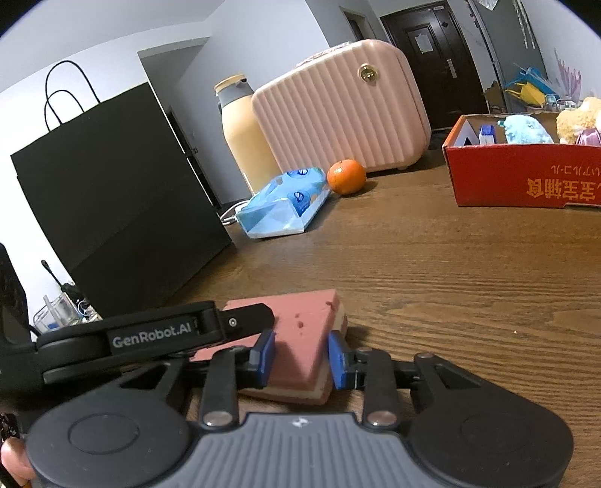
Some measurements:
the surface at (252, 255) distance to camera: 0.393 meters
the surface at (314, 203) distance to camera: 0.407 meters
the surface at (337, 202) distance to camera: 0.429 meters
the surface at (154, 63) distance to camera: 2.623 meters
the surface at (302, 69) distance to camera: 0.390 meters
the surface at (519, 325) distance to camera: 0.136 meters
